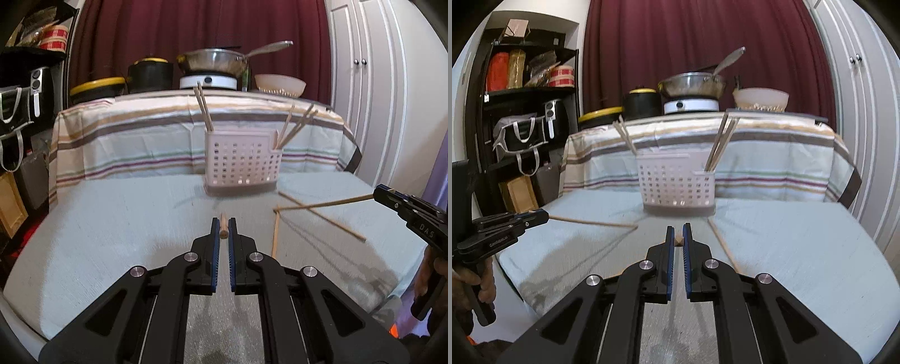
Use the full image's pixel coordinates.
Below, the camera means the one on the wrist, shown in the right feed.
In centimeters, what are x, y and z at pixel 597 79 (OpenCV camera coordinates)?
(-64.3, -88.1, 105.8)

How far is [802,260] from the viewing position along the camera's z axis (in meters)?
0.217

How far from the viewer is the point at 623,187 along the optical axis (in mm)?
725

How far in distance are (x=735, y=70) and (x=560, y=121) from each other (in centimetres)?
119.0

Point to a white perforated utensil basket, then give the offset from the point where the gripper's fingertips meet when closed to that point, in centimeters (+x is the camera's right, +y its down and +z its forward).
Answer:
(677,182), offset (0.0, -5.2, 25.9)

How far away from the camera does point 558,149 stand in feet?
3.137

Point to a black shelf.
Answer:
(522, 112)

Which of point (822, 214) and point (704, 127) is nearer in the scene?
point (822, 214)

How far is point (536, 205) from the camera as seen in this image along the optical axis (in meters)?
0.760

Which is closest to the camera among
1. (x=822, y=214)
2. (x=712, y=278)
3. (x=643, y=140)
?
(x=712, y=278)

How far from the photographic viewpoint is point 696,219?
390 millimetres

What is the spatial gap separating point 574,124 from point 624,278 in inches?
52.60

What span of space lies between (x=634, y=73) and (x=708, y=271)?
133.2cm

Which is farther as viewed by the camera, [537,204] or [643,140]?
[537,204]

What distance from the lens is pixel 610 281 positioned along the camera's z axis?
6.6 centimetres

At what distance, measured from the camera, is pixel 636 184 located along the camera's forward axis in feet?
2.273

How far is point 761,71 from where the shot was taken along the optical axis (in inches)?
30.94

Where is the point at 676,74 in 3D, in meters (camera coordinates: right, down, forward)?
(-0.009, -0.755, 0.953)

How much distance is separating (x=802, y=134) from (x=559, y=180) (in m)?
1.256
